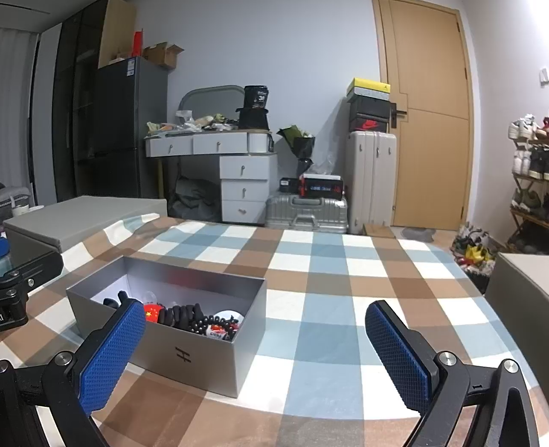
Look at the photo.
1. Let me know the depth of the surface at 330,274. Roughly is fine.
Roughly 39 centimeters.
2. Let me know the depth of the box seen at 182,352. Roughly is fine.
Roughly 17 centimeters.
3. Let me know the depth of the surface at 129,259. Roughly is fine.
Roughly 28 centimeters.
4. Let me know the depth of the surface at 425,189. Roughly is fine.
Roughly 198 centimeters.
5. Let me know the depth of the surface at 290,101. Roughly is fine.
Roughly 196 centimeters.
6. Let me know the depth of the surface at 404,183. Roughly is fine.
Roughly 200 centimeters.
